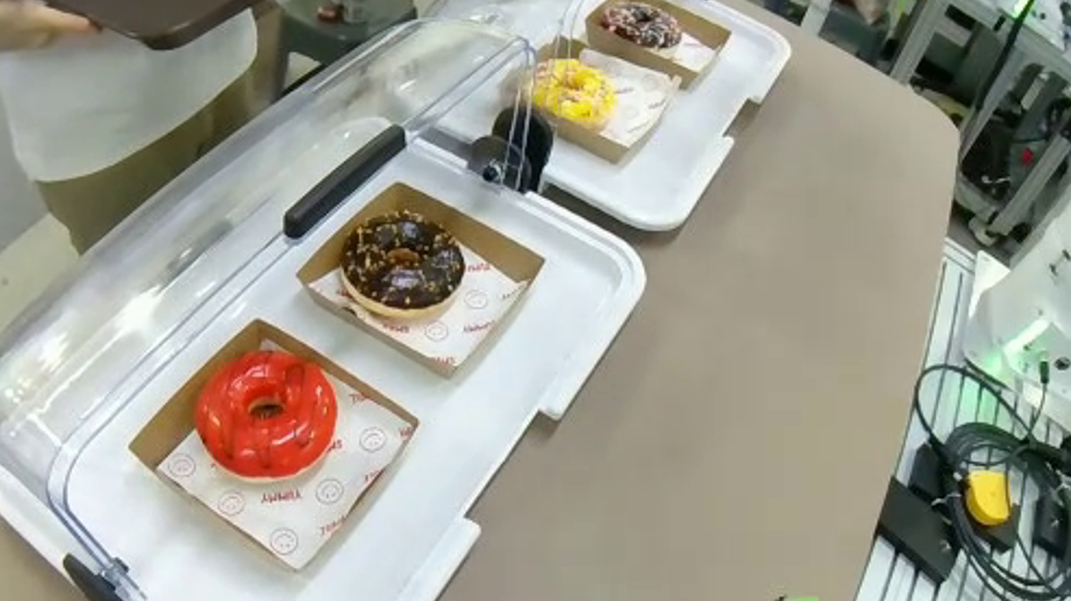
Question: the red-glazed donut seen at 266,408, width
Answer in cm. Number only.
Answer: 9

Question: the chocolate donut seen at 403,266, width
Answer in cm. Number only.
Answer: 9

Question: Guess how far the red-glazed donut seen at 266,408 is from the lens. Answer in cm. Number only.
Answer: 50

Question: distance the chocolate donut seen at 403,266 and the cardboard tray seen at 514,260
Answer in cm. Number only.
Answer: 9

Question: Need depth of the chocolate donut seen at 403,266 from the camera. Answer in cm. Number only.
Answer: 57

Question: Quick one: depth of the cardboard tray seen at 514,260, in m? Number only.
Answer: 0.61

